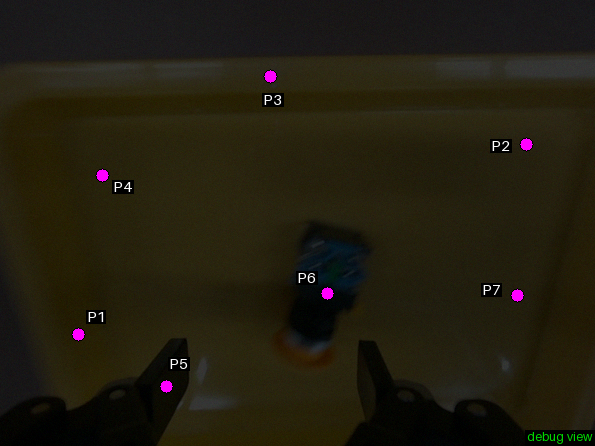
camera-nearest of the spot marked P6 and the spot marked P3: The spot marked P3
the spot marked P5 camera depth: 5 in
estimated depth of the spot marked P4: 8 in
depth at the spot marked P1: 8 in
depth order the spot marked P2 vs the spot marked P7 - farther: The spot marked P7
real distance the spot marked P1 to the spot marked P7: 11 in
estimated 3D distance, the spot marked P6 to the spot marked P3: 4 in
